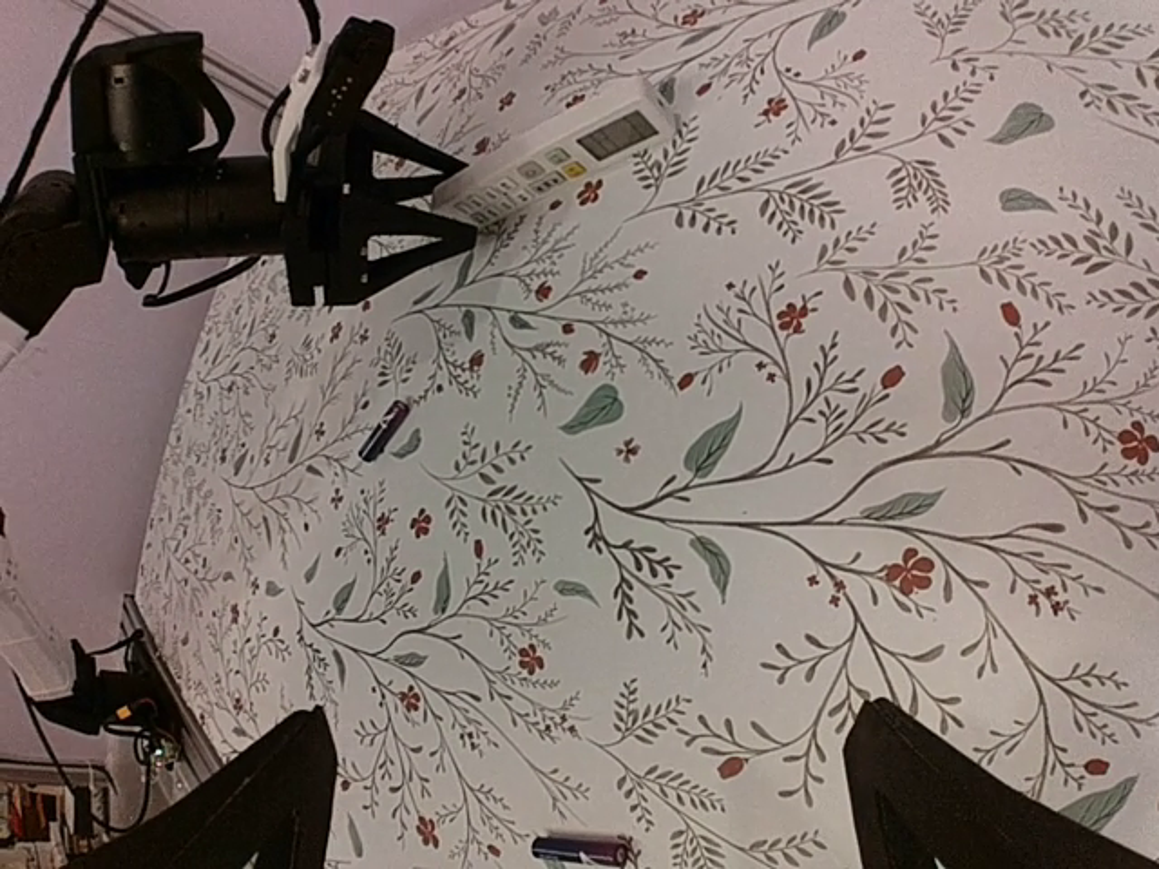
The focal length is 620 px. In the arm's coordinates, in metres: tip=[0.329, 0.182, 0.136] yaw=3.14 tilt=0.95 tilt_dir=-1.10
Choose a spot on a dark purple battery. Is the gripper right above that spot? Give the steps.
Dark purple battery: pixel (549, 846)
Where the gripper would land: (791, 693)
Gap right in the picture ~ -0.105 m
Gap up in the picture ~ -0.067 m
Picture right, in the arm's axes = (cos(yaw), sin(yaw)) = (cos(3.14), sin(3.14)) = (-1.000, 0.002)
Picture up, in the arm's axes = (-sin(yaw), cos(yaw)) = (-0.002, -1.000)
Move = gap right * picture right + gap up * picture up = -0.105 * (-1.000, 0.002) + (-0.067) * (-0.002, -1.000) = (0.105, 0.067) m
New position = tip + move = (0.329, 0.182) + (0.105, 0.067) = (0.434, 0.249) m
Distance to move = sqrt(0.105**2 + 0.067**2) = 0.125 m
Lined up (within 0.02 m)? 0.125 >= 0.02, so no
